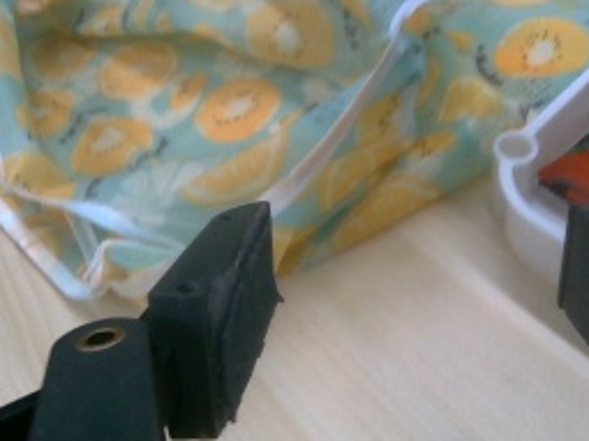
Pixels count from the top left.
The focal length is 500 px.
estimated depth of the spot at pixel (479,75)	24.1 cm
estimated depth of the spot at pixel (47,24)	32.8 cm
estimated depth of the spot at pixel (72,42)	33.9 cm
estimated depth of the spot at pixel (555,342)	17.3 cm
